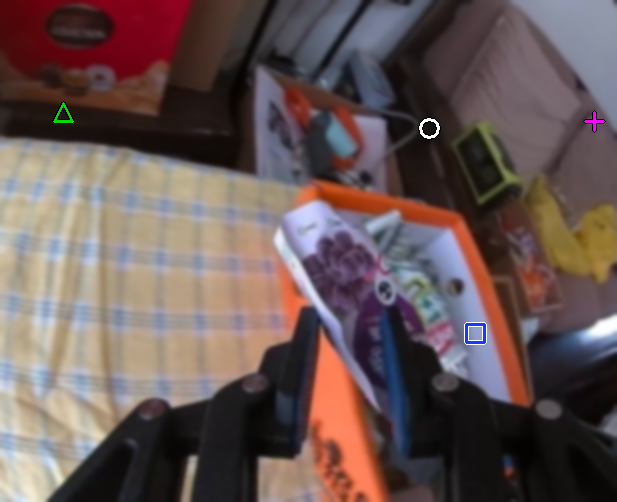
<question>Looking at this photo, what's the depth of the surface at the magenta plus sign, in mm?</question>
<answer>923</answer>
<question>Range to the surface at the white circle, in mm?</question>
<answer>672</answer>
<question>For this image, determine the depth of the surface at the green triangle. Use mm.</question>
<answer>426</answer>
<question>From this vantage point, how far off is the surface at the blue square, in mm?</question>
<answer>297</answer>
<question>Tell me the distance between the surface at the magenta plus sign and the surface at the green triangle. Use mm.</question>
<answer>1620</answer>
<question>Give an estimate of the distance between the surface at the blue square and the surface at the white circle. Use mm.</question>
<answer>518</answer>
